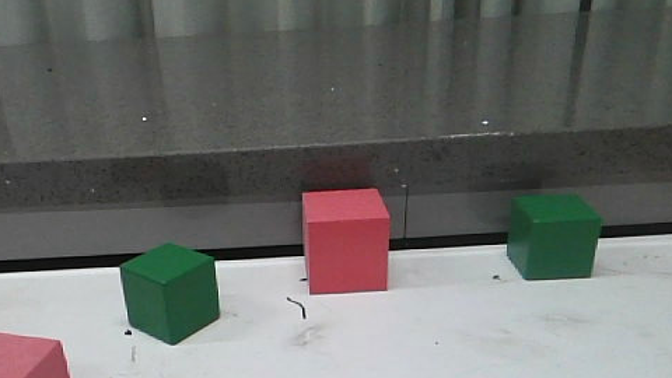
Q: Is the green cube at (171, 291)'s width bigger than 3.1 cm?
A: Yes
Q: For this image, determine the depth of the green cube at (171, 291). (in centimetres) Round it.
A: 45
